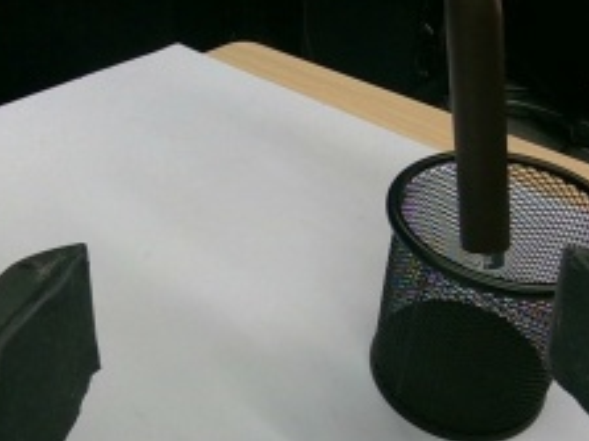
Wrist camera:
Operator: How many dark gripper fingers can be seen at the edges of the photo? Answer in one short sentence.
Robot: Two gripper fingers can be seen.
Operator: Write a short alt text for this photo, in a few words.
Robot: Dark rod above a black mesh pen holder
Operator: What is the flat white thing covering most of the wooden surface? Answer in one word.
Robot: Paper
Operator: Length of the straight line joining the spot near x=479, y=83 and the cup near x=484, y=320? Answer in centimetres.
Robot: about 8.6 cm
